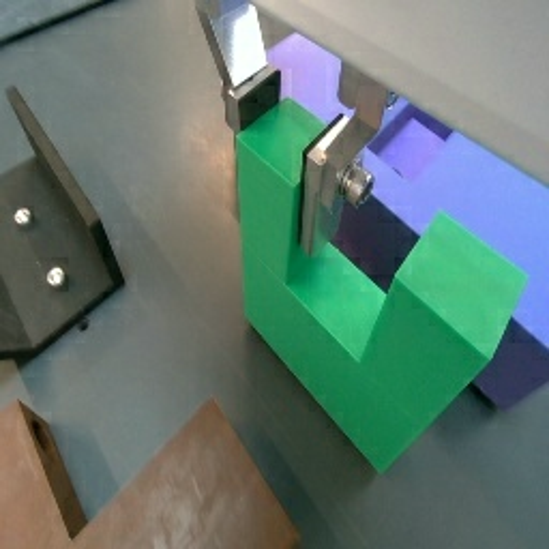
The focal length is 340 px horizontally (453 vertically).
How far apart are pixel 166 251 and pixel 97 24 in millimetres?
252

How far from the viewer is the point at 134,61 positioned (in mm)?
330

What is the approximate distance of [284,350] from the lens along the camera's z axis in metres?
0.192

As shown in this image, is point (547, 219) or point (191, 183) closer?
point (547, 219)

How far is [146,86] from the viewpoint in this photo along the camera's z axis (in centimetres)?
31.3

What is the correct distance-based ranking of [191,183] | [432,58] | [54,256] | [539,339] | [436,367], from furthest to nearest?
[191,183] > [54,256] > [539,339] > [436,367] > [432,58]

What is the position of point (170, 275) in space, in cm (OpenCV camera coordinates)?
(-6.6, 0.1, 22.4)

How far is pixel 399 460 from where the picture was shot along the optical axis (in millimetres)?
181

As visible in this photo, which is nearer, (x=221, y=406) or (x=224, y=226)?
(x=221, y=406)

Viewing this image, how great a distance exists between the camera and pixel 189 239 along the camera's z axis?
0.782 feet

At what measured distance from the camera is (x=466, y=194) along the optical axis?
0.639ft

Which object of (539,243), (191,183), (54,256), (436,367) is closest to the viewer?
(436,367)

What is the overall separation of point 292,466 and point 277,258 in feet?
0.282

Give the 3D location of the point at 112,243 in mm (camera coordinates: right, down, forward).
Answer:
(-109, -16, 233)

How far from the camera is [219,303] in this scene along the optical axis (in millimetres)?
217

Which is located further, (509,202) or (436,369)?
(509,202)

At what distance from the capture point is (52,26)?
0.350m

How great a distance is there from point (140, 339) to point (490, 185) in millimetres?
222

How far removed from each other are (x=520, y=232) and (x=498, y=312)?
0.371 ft

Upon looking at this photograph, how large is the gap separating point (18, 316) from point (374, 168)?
22.3cm

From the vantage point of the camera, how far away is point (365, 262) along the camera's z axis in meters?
0.222

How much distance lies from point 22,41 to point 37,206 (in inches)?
7.52

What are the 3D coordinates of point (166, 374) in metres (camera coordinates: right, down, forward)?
(-0.060, 0.044, 0.195)
